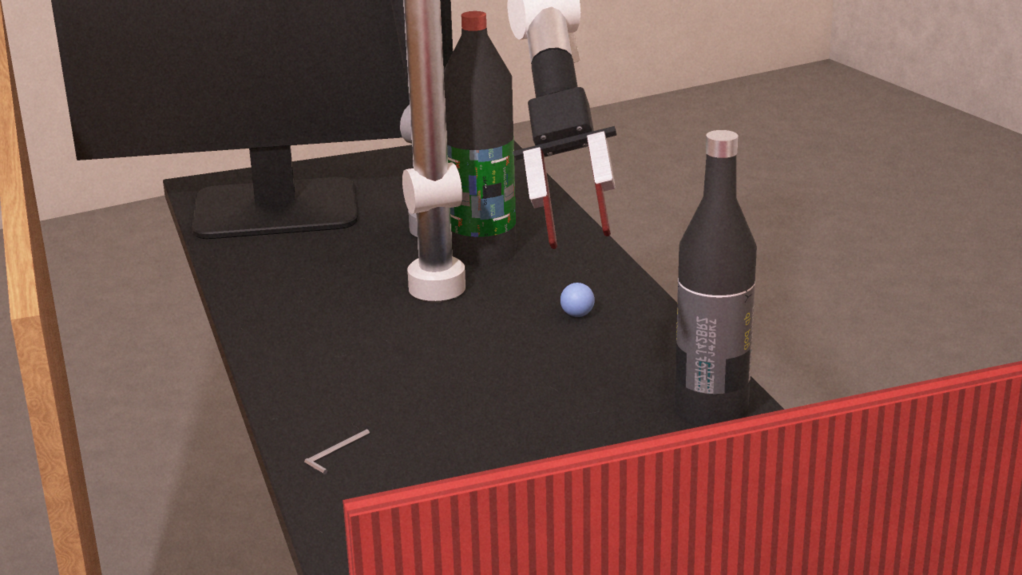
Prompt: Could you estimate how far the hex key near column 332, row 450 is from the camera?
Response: Looks like 150 cm.

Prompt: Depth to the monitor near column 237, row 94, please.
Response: It's roughly 199 cm from the lens.

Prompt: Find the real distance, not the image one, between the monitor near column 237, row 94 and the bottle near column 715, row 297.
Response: My estimate is 81 cm.

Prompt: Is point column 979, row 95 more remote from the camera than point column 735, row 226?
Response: yes

